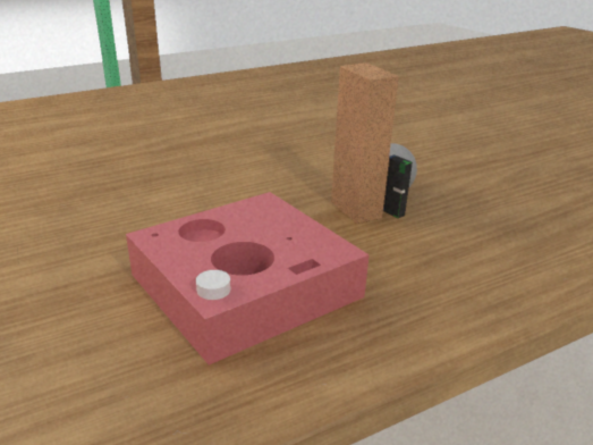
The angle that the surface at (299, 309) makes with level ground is 90°.
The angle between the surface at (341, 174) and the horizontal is 90°.
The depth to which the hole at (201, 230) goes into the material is 1 centimetre.
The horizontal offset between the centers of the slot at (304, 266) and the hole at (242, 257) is 5 centimetres.
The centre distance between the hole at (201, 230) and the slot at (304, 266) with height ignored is 10 centimetres.
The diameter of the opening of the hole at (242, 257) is 5 centimetres.
